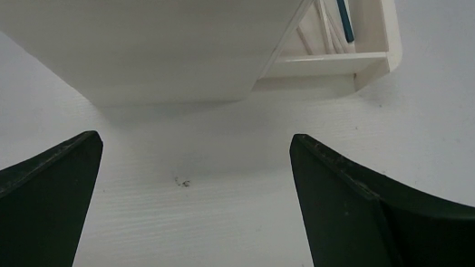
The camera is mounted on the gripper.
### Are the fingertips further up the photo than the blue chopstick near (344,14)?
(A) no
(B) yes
A

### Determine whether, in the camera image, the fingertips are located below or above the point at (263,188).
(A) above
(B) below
A

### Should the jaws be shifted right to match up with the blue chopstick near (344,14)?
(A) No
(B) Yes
B

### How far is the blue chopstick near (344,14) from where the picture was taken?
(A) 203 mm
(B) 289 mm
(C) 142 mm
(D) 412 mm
D

